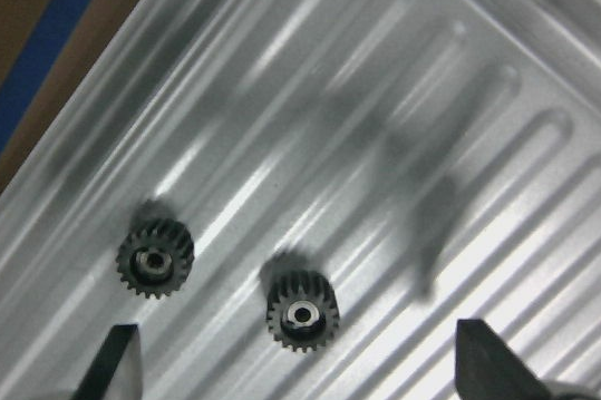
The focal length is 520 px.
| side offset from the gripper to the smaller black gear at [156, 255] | 4.2 cm to the left. |
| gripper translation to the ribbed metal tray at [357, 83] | 1.7 cm to the right, 7.7 cm up, 0.3 cm back. |
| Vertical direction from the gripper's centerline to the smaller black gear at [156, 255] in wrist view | Up. |
